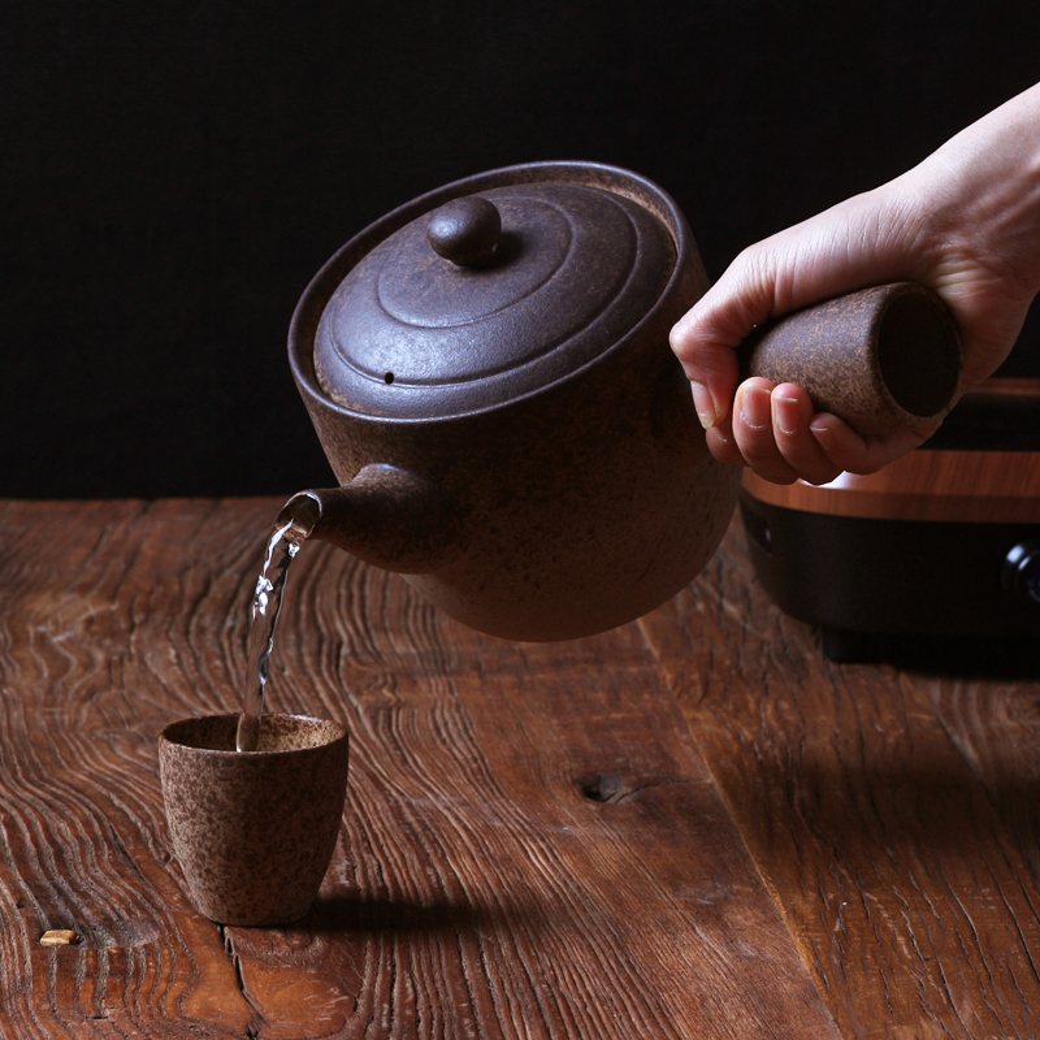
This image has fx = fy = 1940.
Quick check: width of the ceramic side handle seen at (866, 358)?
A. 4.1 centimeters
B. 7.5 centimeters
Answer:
A
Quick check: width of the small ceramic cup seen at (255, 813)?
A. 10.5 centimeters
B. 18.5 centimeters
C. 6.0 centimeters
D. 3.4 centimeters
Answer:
C
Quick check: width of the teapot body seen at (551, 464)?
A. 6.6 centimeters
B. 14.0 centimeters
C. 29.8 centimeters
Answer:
B
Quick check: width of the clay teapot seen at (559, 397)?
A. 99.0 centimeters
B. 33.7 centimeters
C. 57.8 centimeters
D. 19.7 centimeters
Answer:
D
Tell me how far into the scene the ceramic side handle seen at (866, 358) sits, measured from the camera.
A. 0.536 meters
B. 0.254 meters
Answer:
A
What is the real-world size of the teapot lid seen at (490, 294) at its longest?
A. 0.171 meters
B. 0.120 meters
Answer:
B
